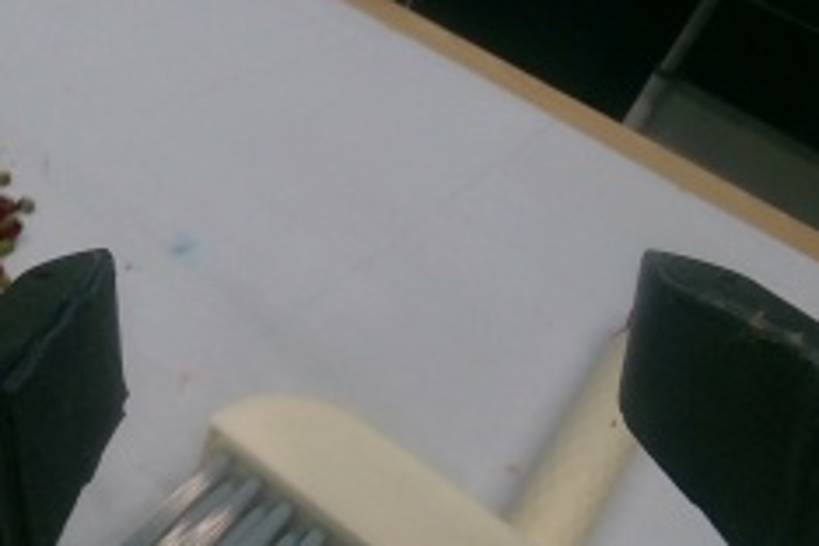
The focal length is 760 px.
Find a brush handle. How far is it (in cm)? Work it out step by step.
Position in the image: (575, 474)
Edge pixels: (558, 428), (626, 465)
Apparent span = √((626 - 558)² + (465 - 428)²) = 77 px
Physical span ≈ 2.4 cm
Depth = focal length × physical span / apparent span = 760 × 2.4 / 77 = 23.7 cm
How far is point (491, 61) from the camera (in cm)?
52.9
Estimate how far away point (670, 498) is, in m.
0.239
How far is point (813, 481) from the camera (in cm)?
6.9
